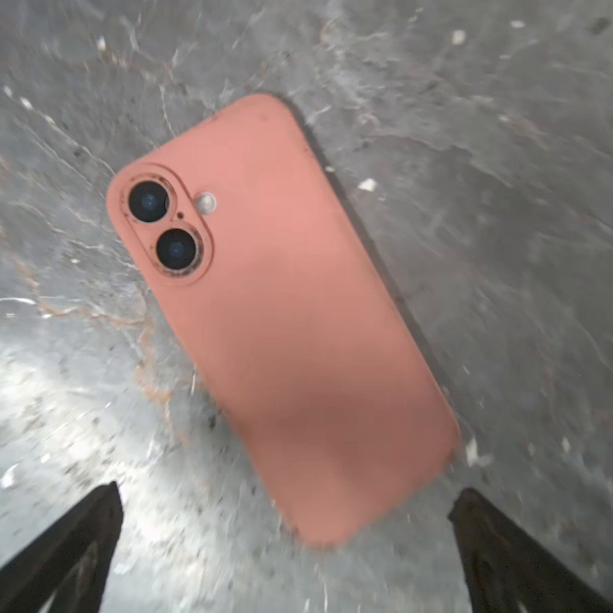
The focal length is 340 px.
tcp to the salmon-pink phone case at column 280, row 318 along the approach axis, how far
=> That'd be 0.051 m.
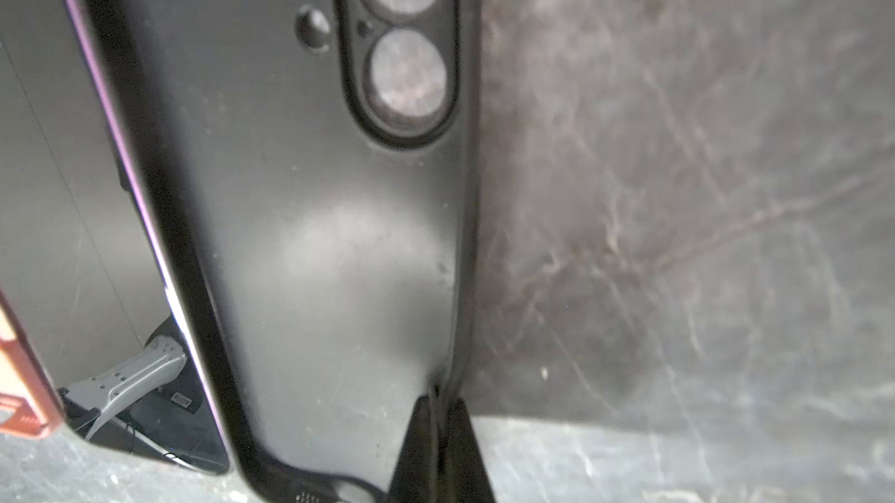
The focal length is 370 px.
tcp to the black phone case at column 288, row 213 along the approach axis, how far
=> That'd be 0.016 m.
